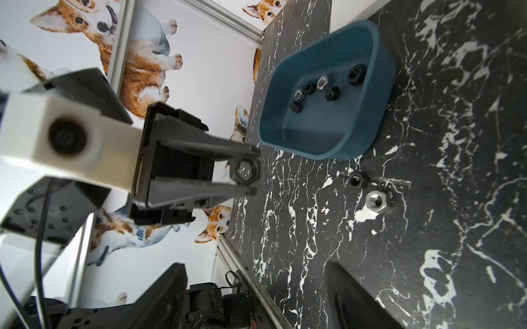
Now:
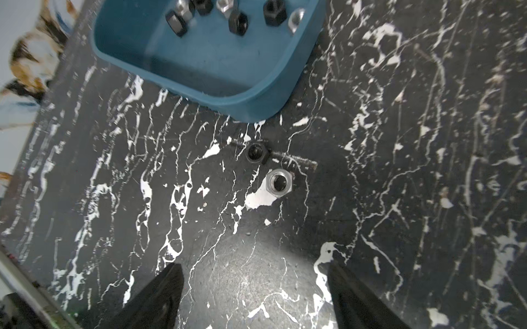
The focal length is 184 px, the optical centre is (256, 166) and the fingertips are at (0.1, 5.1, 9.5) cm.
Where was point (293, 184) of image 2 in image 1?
[389, 201]
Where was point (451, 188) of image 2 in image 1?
out of view
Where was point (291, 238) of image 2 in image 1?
[396, 245]
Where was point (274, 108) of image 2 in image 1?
[365, 145]
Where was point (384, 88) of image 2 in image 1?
[474, 102]
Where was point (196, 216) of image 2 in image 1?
[323, 228]
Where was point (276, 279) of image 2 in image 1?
[387, 278]
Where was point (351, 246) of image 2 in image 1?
[457, 254]
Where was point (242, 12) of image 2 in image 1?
[333, 86]
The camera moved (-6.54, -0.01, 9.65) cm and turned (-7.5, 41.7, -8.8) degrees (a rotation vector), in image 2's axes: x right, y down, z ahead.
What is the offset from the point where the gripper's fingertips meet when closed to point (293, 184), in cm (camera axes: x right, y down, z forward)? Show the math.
In image 1: (389, 201)
Lens distortion: small
With the camera's turn undone = (389, 201) rotated by (7.5, -41.7, 8.8) degrees = (233, 178)
Disparity in x = 233 - 293 = -60 px
Pixels from centre = 233 - 256 = -23 px
Depth = (focal length * move right - pixels from centre * move ahead) / disparity = (184 * (-6.54) - (-23) * 9.65) / (-60) = (-1203.36 - (-221.95)) / (-60) = -981.41 / (-60) = 16.4 cm
Right of the camera ≈ 3.3 cm
Down from the camera ≈ 1.4 cm
From the fingertips = (right, down, depth) - fingertips = (3.3, 1.4, 16.4) - (0.1, 5.1, 9.5) = (3.2, -3.7, 6.9) cm
Would the fingertips close on that exact spot? no
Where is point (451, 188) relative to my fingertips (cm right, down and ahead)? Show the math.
In image 1: out of view, so can't triangulate
Estimated depth ≈ 13.5 cm
Right of the camera = (x - centre x) * depth / focal length = (451 - 256) * 13.5 / 184 = 14.3 cm
Down from the camera = (y - centre y) * depth / focal length = (188 - 166) * 13.5 / 184 = 1.6 cm
From the fingertips = (right, down, depth) - fingertips = (14.3, 1.6, 13.5) - (0.1, 5.1, 9.5) = (14.2, -3.5, 4.0) cm
Would the fingertips close on that exact spot? no
